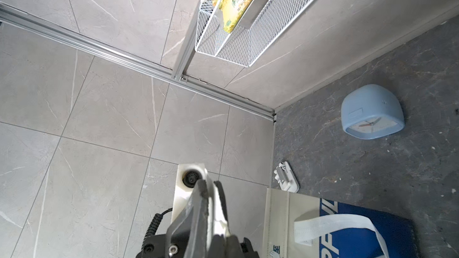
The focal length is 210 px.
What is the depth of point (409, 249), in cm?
33.4
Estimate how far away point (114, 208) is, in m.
0.621
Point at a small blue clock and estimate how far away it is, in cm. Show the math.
Location: (370, 109)
Opposite edges: (364, 86), (377, 138)
Size in the image = sqrt((377 - 364)^2 + (138 - 86)^2) = 54 px
Actual size ≈ 10.8 cm
Depth = focal length * actual size / size in the image = 210 * 10.8 / 54 = 42.0 cm
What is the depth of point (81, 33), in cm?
66.7
